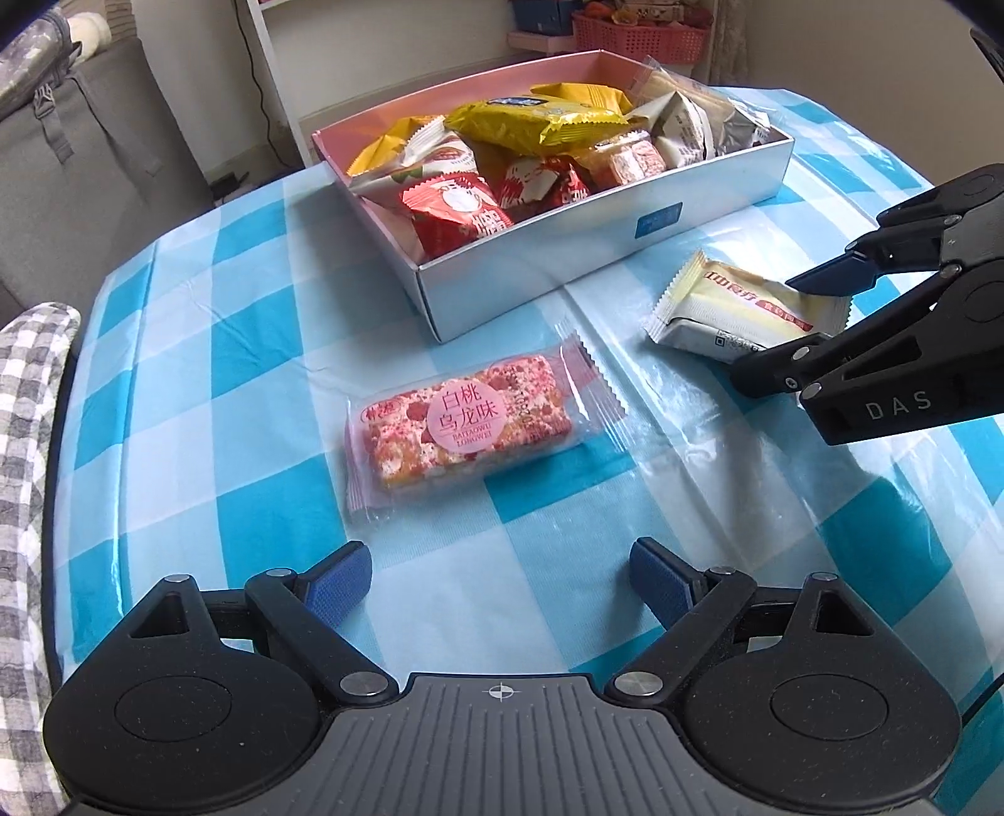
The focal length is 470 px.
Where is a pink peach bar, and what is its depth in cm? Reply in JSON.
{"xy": [464, 432], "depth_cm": 16.1}
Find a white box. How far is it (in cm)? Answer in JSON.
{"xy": [565, 250], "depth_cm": 20.0}
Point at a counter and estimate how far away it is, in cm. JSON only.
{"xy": [250, 327], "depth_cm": 22.5}
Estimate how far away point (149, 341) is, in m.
0.231
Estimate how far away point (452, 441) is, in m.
0.160
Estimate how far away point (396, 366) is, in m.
0.204
